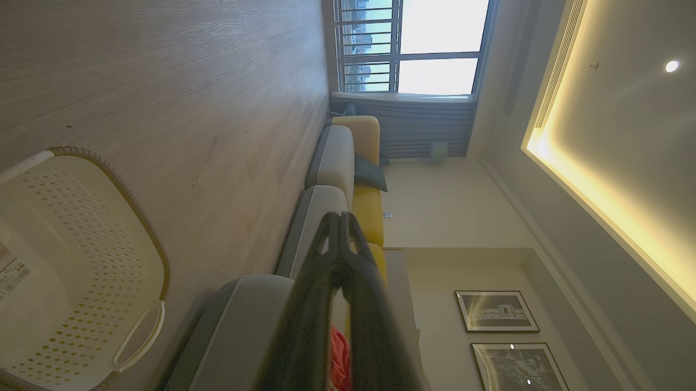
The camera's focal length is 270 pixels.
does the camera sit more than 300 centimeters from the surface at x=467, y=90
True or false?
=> true
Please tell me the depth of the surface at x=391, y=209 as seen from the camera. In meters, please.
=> 3.289
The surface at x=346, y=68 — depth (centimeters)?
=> 398.9
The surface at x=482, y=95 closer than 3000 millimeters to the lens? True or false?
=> false
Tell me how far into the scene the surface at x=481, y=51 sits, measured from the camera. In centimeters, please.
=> 404.4
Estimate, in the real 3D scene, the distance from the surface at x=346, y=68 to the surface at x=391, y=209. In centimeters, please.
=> 225.7
